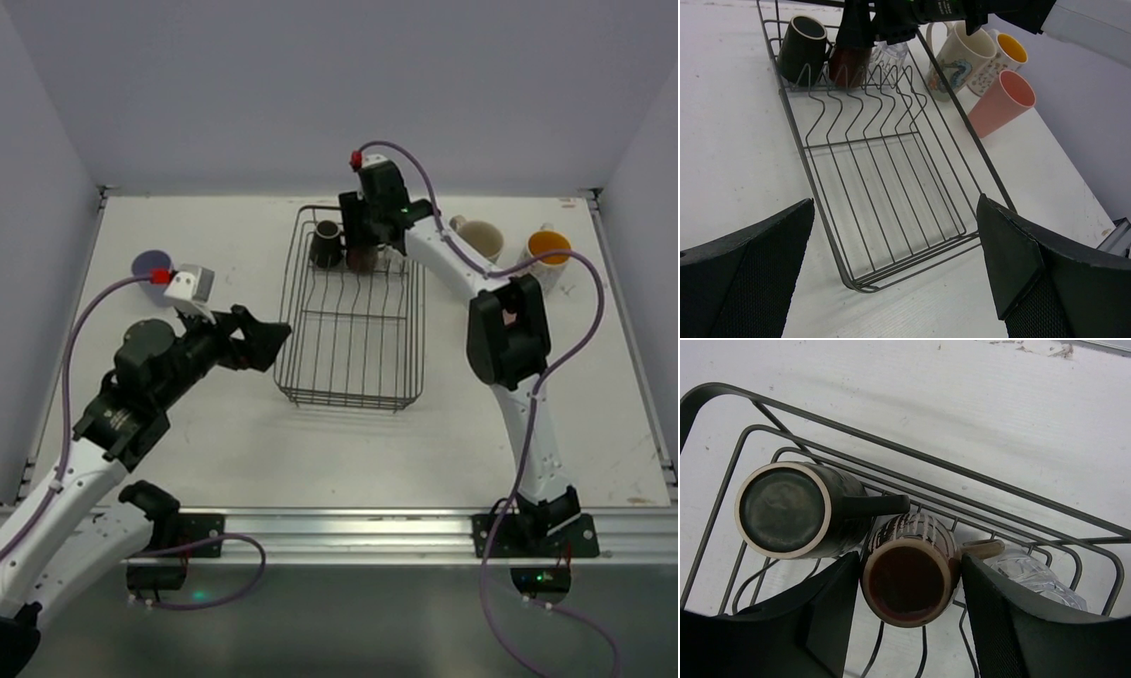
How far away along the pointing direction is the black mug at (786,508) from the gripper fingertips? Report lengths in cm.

0.9 centimeters

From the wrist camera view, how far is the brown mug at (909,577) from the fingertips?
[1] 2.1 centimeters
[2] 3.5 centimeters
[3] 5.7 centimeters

1

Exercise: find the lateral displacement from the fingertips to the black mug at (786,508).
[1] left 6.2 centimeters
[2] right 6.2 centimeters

1

